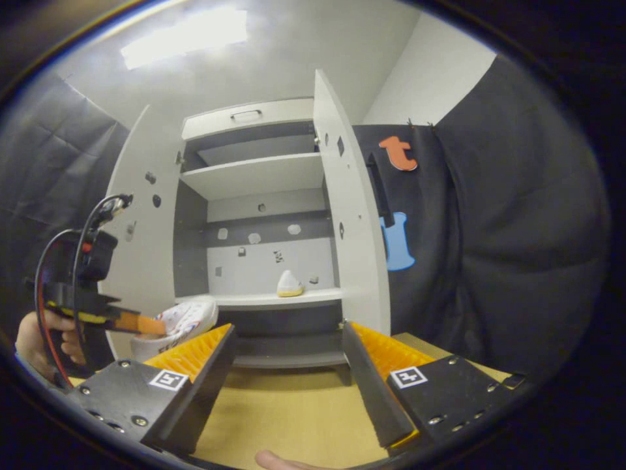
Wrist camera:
At what distance from the camera does the cabinet seen at 261,195 appear, in centimetres? Digits only. -> 84.9
At what distance from the camera does the shelved shoe seen at 290,284 appear, in centimetres? Digits only. -> 52.0
At what distance from the camera does the surface at 149,162 appear, in centimetres? Digits only. -> 38.5
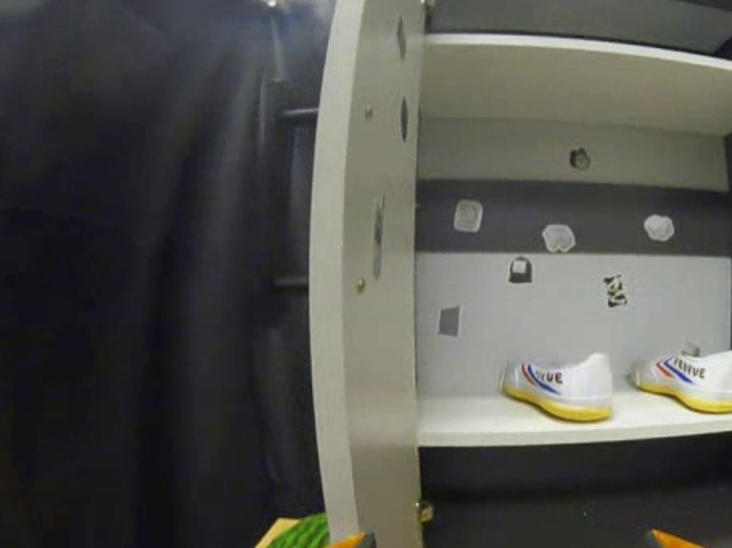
At what distance from the camera does the shoe cabinet seen at 604,76 appear, in centimetres? Digits only. -> 53.4
At what distance from the camera does the surface at 288,389 appear, in centimetres? Digits only. -> 103.2
At what distance from the camera does the surface at 198,444 appear, in centimetres? Digits only. -> 87.0
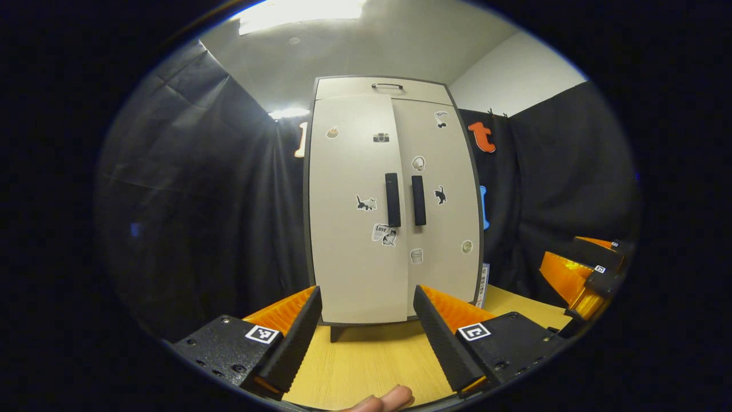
At what distance from the camera does the surface at 223,242 appear, in centimetres? Digits only. -> 50.5
At what distance from the camera does the surface at 465,118 appear, in centimetres? Digits only. -> 71.0
At what distance from the camera does the surface at 278,159 appear, in centimetres? Digits only. -> 85.7
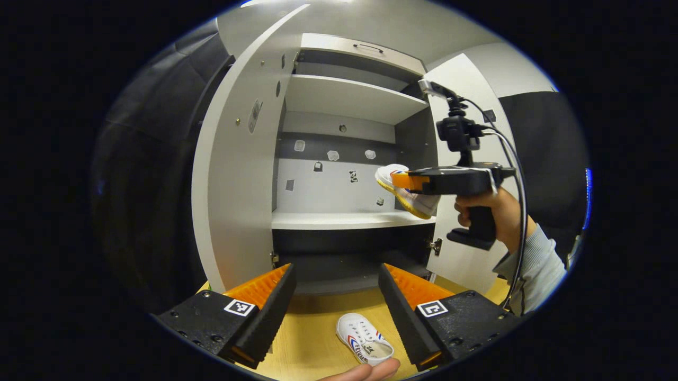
At what distance from the camera does the surface at 315,153 appear, in centimetres? Digits only. -> 58.2
At what distance from the camera does the surface at 392,154 appear, in centimetres? Digits only. -> 65.5
At what distance from the camera does the surface at 276,130 appear, in centimetres? Digits only. -> 31.5
